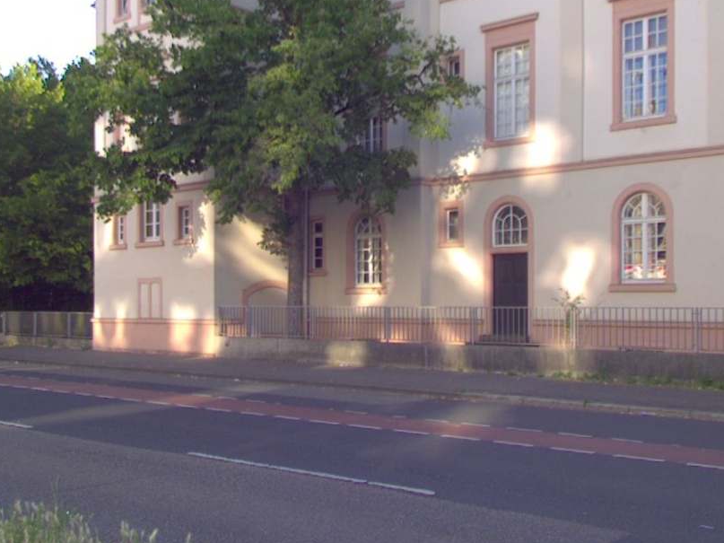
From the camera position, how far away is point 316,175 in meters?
22.7

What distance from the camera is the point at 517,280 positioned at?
23504mm

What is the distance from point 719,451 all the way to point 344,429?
166 inches

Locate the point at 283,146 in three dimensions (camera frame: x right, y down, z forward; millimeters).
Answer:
(-1693, -2563, 18902)

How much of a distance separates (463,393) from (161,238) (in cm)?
1303

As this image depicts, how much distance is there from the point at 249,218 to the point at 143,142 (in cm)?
398

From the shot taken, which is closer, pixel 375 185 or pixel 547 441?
pixel 547 441

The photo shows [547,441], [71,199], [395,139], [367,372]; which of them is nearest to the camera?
[547,441]

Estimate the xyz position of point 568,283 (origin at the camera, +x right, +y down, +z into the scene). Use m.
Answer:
(5.05, 0.28, 22.39)

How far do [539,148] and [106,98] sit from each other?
10.9 m

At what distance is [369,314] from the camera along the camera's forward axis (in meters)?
25.8

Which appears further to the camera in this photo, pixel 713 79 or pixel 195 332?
pixel 195 332

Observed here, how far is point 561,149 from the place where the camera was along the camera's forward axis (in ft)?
74.2

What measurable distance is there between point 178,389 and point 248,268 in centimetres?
827

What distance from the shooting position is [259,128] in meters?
21.2

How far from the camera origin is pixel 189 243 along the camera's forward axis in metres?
25.1

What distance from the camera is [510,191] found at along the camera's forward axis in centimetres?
2345

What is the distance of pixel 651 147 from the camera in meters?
21.2

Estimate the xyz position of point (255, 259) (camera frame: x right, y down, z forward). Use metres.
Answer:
(-3.13, -0.32, 25.75)

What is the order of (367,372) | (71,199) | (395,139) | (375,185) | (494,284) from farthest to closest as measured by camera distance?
(71,199) > (395,139) > (494,284) > (375,185) > (367,372)

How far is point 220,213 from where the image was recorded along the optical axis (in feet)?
81.3

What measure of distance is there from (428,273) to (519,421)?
12626 mm

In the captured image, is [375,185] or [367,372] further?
[375,185]
